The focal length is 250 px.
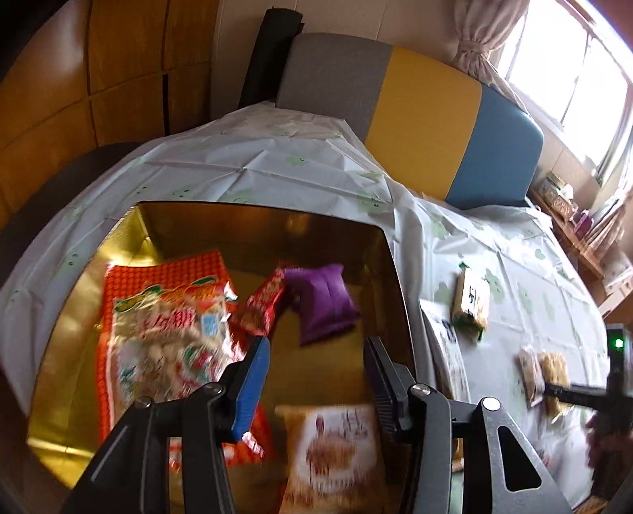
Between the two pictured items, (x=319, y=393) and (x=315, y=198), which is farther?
(x=315, y=198)

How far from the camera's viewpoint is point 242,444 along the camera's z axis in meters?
0.119

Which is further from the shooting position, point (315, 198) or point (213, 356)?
point (315, 198)

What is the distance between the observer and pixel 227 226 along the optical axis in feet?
0.803

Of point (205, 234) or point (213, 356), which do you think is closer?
point (213, 356)

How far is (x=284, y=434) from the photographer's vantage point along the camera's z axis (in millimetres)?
138

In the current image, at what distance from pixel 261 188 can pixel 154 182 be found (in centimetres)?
18.9

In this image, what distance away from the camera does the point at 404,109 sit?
734 mm

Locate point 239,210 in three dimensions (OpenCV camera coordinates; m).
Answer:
(-0.076, -0.047, 0.234)

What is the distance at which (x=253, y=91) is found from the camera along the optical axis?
0.847 metres

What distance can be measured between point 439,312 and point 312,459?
19.4cm

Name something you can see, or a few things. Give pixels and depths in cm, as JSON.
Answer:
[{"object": "gold box", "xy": [166, 225], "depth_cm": 24.0}]

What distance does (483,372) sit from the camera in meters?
0.198

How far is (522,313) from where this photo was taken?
0.279 meters

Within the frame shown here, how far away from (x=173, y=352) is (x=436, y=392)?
6.86 inches

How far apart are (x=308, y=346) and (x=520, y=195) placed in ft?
3.620

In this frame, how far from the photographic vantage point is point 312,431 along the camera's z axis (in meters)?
0.122

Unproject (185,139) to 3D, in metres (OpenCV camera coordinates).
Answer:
(-0.299, -0.278, 0.462)
